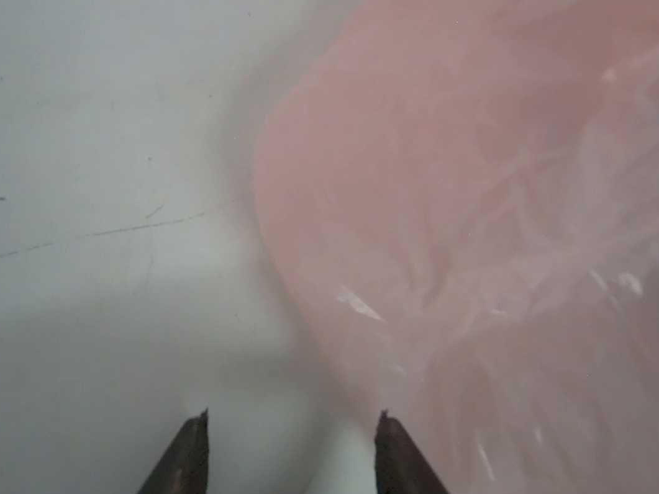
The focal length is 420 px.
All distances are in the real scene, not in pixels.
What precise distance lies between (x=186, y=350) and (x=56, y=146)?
5.6 cm

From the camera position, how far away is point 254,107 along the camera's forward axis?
114mm

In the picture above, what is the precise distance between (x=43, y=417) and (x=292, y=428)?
0.06m

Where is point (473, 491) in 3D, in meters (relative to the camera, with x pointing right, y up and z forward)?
(0.037, -0.059, 0.118)

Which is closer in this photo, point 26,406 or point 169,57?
point 26,406

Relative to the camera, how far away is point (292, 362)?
10.9 centimetres

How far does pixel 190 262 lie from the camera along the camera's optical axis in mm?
103

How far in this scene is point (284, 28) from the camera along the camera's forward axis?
4.79 inches

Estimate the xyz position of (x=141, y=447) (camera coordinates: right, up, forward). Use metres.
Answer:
(-0.042, -0.042, 0.094)

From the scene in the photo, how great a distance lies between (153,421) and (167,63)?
8.5 centimetres

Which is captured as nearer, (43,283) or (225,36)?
(43,283)

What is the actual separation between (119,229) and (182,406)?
0.04 metres

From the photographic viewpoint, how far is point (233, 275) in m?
0.11

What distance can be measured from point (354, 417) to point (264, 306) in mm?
36

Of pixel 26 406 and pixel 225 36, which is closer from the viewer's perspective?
pixel 26 406

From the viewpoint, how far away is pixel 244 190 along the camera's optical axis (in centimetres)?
11.0

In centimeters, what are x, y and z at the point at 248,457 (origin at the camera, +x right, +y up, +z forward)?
(-2.0, -4.6, 10.2)

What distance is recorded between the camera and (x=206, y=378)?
0.330ft

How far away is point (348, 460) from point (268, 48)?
10.8 cm

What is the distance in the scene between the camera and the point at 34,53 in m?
0.10

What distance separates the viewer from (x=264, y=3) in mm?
121
